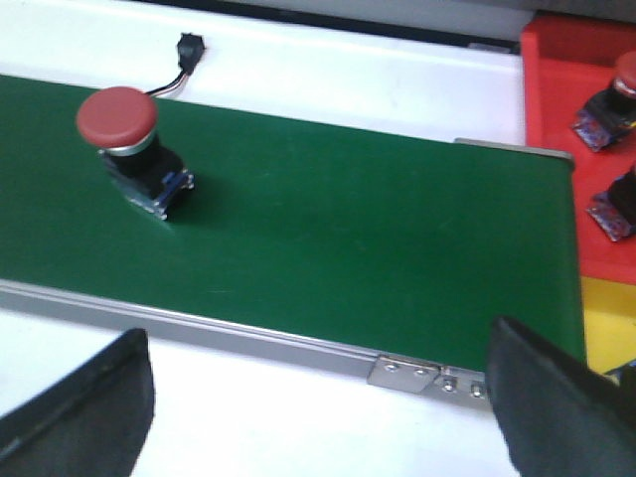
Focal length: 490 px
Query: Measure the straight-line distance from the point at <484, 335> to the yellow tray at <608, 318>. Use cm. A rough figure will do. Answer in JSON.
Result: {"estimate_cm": 13}
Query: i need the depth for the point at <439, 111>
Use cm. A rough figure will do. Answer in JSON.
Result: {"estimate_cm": 43}
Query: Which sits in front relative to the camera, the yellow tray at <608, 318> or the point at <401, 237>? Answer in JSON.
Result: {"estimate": "point at <401, 237>"}
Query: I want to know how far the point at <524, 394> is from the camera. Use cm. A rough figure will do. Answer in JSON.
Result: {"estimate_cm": 10}
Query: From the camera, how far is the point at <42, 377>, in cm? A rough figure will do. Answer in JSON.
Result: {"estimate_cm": 32}
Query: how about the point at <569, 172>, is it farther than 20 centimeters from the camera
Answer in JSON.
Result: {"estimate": true}
